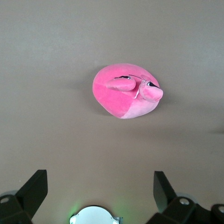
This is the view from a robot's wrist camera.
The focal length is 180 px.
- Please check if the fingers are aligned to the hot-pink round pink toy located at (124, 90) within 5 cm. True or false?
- False.
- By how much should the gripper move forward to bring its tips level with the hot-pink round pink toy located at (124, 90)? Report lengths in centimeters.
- 23.3 cm.
